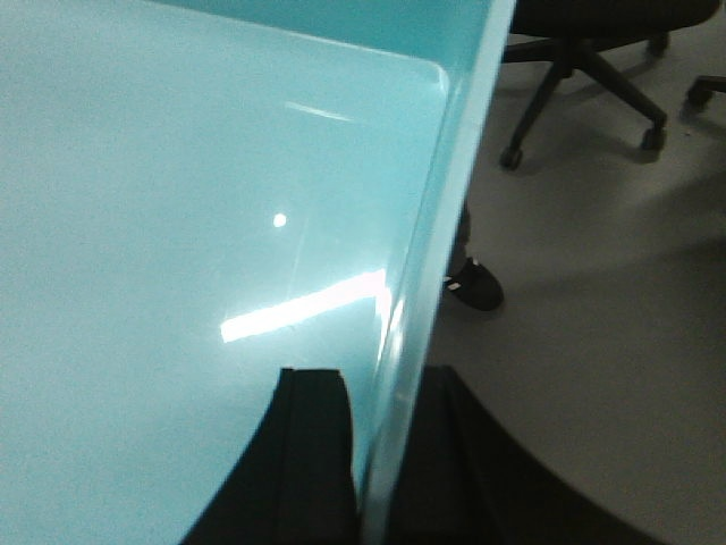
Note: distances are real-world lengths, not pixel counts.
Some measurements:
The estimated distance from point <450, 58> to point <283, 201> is 3.3 inches.
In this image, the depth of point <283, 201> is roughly 7.4 inches.
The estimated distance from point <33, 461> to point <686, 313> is 53.2 inches.
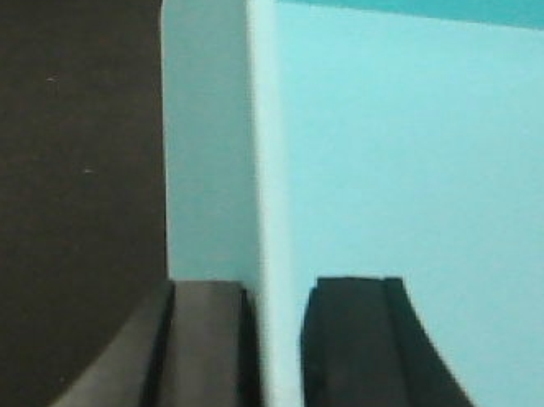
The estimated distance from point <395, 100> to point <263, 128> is 5.1 inches.
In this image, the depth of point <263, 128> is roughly 4.6 inches.
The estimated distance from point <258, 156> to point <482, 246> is 5.3 inches.
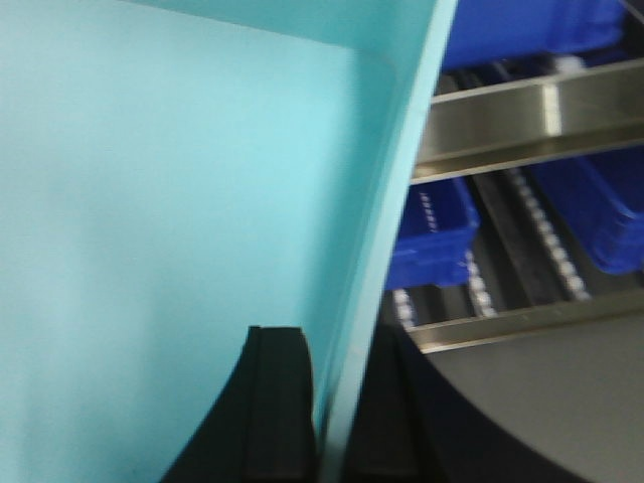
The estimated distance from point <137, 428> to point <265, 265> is 2.7 inches.
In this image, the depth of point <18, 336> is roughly 7.0 inches.
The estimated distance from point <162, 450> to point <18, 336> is 2.6 inches.
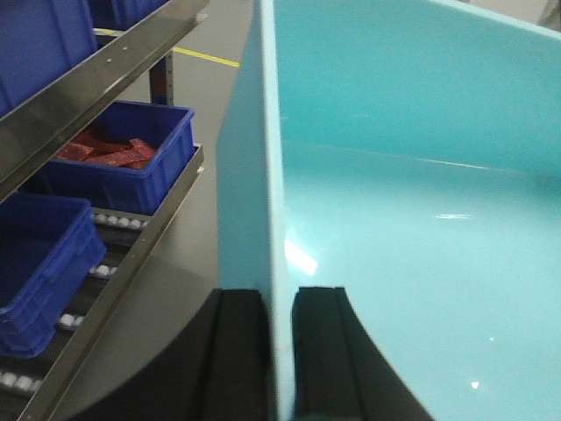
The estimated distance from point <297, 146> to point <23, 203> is 35.1 inches.
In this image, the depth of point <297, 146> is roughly 9.8 inches.
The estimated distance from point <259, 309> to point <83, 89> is 27.0 inches.
